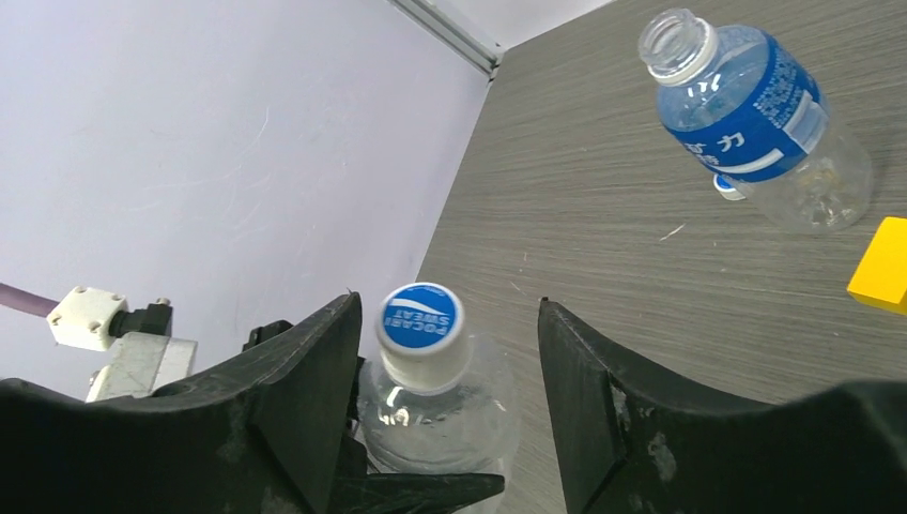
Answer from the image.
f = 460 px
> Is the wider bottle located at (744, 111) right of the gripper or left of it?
right
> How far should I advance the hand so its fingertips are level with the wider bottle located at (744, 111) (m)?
0.115 m
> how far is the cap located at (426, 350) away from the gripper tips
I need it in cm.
1.5 cm
